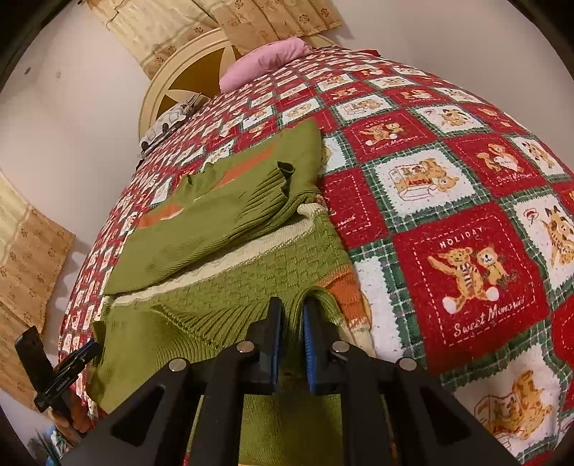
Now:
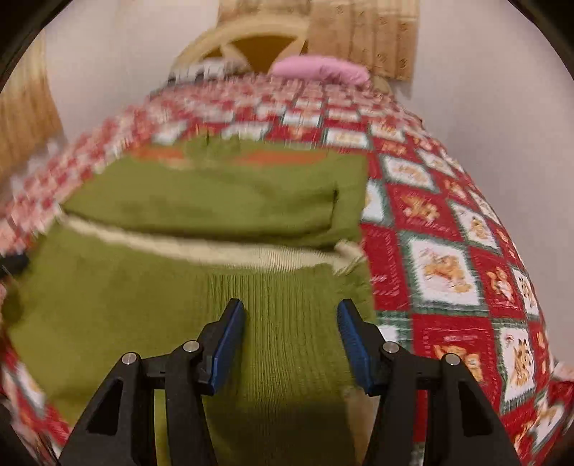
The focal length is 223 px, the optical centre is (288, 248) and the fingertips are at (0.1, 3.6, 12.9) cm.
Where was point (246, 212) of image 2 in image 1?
[227, 223]
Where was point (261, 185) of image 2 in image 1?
[234, 195]
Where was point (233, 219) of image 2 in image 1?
[219, 234]
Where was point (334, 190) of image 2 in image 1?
[280, 167]
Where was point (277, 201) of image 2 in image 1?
[246, 202]
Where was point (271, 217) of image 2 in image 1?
[243, 218]
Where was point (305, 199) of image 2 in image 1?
[264, 188]
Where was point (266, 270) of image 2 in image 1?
[254, 258]
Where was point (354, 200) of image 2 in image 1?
[306, 164]
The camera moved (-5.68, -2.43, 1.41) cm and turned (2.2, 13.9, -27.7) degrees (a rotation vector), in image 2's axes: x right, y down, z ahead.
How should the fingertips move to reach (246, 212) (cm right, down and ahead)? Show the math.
Match in image 1: (227, 223)
Lens distortion: small
Without the rotation = (227, 223) rotated by (-2.2, -13.9, 27.7) degrees = (185, 188)
Shift in x = 185 − 246 = -61 px
Pixels from centre = 185 − 288 = -103 px
Depth = (focal length × move right − pixels from centre × move ahead) ÷ shift = (223 × (-5.68) − (-103) × 1.41) ÷ (-61) = (-1266.64 − (-145.23)) ÷ (-61) = -1121.41 ÷ (-61) = 18.4 cm
Right of the camera ≈ -3.6 cm
Down from the camera ≈ -3.1 cm
From the fingertips = (right, down, depth) − fingertips = (-3.6, -3.1, 18.4) − (0.1, 3.6, 12.9) = (-3.7, -6.7, 5.5) cm
Between the fingers? no
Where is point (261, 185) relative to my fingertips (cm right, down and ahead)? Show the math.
Match in image 1: (234, 195)
Lens distortion: small
Without the rotation = (234, 195) rotated by (-2.2, -13.9, 27.7) degrees = (207, 166)
Shift in x = 207 − 261 = -54 px
Pixels from centre = 207 − 288 = -81 px
Depth = (focal length × move right − pixels from centre × move ahead) ÷ shift = (223 × (-5.68) − (-81) × 1.41) ÷ (-54) = (-1266.64 − (-114.21)) ÷ (-54) = -1152.43 ÷ (-54) = 21.3 cm
Right of the camera ≈ -2.7 cm
Down from the camera ≈ -6.2 cm
From the fingertips = (right, down, depth) − fingertips = (-2.7, -6.2, 21.3) − (0.1, 3.6, 12.9) = (-2.8, -9.8, 8.4) cm
Between the fingers? no
